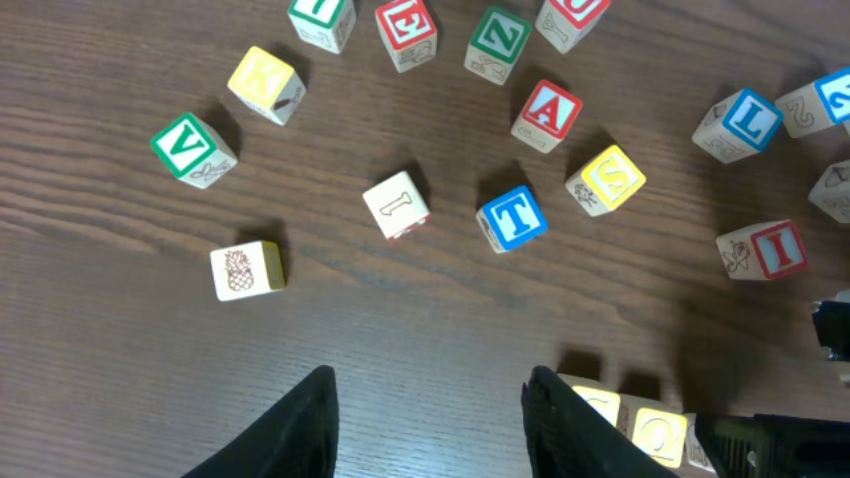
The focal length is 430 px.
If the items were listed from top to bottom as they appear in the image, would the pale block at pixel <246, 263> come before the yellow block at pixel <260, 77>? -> no
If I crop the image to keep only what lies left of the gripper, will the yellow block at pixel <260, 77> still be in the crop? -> yes
